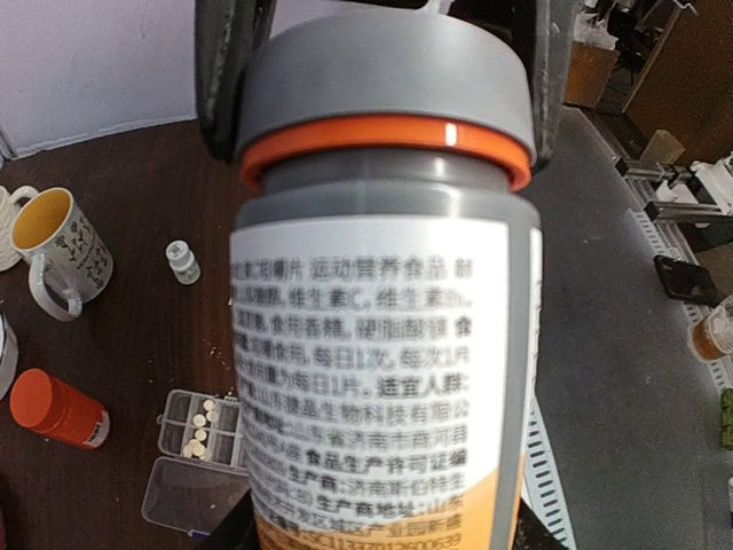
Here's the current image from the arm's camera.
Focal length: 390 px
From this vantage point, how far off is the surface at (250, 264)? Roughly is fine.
50 mm
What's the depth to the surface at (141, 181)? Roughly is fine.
485 mm
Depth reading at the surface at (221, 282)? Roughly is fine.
418 mm
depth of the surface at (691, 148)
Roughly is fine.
1818 mm
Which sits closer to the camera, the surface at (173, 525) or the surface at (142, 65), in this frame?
the surface at (173, 525)
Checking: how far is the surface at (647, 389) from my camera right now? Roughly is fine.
401 mm
